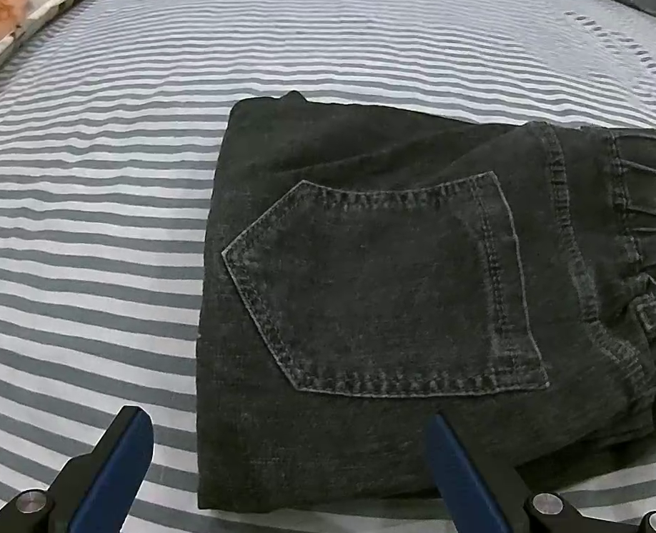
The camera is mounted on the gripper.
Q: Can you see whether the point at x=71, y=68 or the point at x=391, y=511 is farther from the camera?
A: the point at x=71, y=68
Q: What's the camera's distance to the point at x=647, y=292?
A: 17.9 centimetres
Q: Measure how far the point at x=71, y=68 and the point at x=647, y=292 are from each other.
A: 54.5 centimetres
